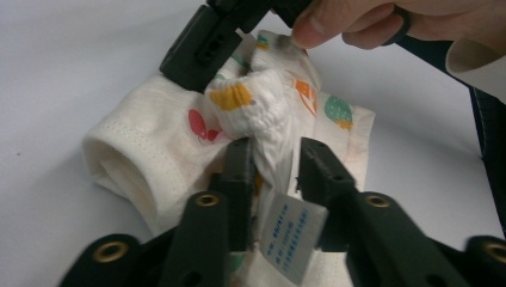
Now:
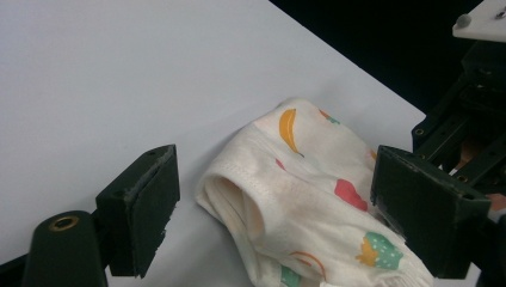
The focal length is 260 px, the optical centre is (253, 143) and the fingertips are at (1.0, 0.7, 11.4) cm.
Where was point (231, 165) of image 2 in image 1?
[115, 123]
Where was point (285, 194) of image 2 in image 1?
[193, 155]
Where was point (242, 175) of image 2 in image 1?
[128, 135]
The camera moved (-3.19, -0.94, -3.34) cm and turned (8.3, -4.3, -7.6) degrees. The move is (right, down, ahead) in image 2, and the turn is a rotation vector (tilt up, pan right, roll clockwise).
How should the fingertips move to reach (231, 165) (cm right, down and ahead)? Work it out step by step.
In image 1: (115, 123)
Lens distortion: small
Without the rotation = (115, 123) rotated by (-8.3, 4.3, 7.6) degrees = (141, 145)
Parallax in x = 141 - 231 = -90 px
Pixels from centre = 141 - 253 = -112 px
Depth = (focal length · move right - pixels from centre · move ahead) / parallax = (260 · (-3.19) - (-112) · (-3.34)) / (-90) = (-829.4 - 374.08) / (-90) = -1203.48 / (-90) = 13.4 cm
Right of the camera = (x - centre x) · depth / focal length = (231 - 253) · 13.4 / 260 = -1.1 cm
Down from the camera = (y - centre y) · depth / focal length = (165 - 143) · 13.4 / 260 = 1.1 cm
From the fingertips = (right, down, depth) - fingertips = (-1.1, 1.1, 13.4) - (1.0, 0.7, 11.4) = (-2.1, 0.4, 2.0) cm
Is that point where the fingertips would close? no
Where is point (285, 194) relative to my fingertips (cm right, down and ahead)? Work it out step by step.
In image 1: (193, 155)
Lens distortion: small
Without the rotation = (193, 155) rotated by (-8.3, 4.3, 7.6) degrees = (209, 186)
Parallax in x = 209 - 285 = -76 px
Pixels from centre = 209 - 253 = -44 px
Depth = (focal length · move right - pixels from centre · move ahead) / parallax = (260 · (-3.19) - (-44) · (-3.34)) / (-76) = (-829.4 - 146.96) / (-76) = -976.36 / (-76) = 12.8 cm
Right of the camera = (x - centre x) · depth / focal length = (285 - 253) · 12.8 / 260 = 1.6 cm
Down from the camera = (y - centre y) · depth / focal length = (194 - 143) · 12.8 / 260 = 2.5 cm
From the fingertips = (right, down, depth) - fingertips = (1.6, 2.5, 12.8) - (1.0, 0.7, 11.4) = (0.6, 1.8, 1.4) cm
Is that point where the fingertips would close? no
